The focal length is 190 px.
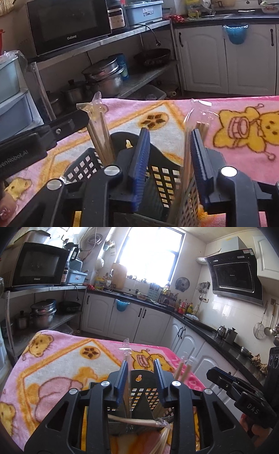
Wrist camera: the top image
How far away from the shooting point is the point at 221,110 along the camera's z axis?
50.6 centimetres

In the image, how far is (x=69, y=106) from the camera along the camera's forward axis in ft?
3.793

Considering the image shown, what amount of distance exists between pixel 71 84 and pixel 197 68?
1034 mm

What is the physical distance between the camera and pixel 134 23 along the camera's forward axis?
4.061ft

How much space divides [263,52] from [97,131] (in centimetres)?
137.0

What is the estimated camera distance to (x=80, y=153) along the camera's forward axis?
497mm

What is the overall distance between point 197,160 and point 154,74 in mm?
1336

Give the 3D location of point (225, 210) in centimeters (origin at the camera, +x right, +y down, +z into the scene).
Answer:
(3.3, 4.1, 6.6)

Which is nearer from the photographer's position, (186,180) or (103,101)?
(186,180)

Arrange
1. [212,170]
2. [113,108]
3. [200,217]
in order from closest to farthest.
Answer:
[212,170], [200,217], [113,108]

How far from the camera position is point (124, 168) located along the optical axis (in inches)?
3.58

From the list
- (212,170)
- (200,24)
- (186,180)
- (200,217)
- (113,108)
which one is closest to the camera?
(212,170)

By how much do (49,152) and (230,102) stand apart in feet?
1.861

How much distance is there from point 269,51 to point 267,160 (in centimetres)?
116.3

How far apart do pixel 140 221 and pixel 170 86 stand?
154.8 centimetres

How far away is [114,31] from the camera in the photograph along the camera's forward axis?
1089 mm

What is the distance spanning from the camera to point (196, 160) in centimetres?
9.2

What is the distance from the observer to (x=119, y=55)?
1.282 m

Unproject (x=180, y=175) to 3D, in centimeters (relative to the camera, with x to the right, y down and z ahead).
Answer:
(4.4, 7.0, 20.3)

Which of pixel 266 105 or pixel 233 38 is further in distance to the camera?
pixel 233 38

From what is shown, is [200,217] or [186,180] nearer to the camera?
[186,180]

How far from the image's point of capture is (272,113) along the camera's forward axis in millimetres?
419

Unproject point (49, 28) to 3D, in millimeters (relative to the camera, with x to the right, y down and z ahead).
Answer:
(-420, -362, 740)
